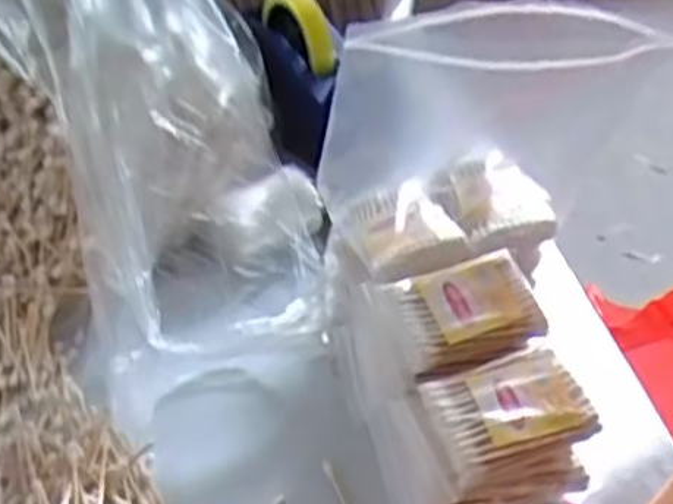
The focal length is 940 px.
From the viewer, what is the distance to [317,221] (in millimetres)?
708

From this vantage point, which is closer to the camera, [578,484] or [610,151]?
[578,484]

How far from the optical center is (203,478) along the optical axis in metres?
0.516

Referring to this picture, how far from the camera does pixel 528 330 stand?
46.7cm

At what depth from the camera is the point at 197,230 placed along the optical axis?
59.3 centimetres

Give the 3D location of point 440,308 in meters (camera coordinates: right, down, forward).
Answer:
(0.052, 0.028, 0.471)

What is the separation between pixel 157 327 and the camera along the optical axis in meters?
0.529

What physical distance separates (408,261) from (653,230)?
3.904ft

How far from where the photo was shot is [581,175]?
1.439m

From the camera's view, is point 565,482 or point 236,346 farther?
point 236,346

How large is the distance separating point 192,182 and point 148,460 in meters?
0.212

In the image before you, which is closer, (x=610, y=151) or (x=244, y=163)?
(x=244, y=163)

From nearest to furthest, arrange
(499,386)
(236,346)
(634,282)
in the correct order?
(499,386) < (236,346) < (634,282)

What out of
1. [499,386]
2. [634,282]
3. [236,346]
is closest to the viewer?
[499,386]

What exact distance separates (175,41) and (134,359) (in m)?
0.223

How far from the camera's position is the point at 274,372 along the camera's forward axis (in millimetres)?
563

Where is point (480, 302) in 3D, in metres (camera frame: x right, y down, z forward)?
(0.072, 0.025, 0.472)

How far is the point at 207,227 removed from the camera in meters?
0.589

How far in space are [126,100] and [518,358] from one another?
293 mm

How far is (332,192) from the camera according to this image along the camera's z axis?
20.77 inches

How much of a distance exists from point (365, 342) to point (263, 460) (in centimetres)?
9.6

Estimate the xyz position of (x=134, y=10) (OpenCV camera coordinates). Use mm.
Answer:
(-136, -162, 634)

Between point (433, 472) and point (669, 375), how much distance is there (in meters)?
0.438
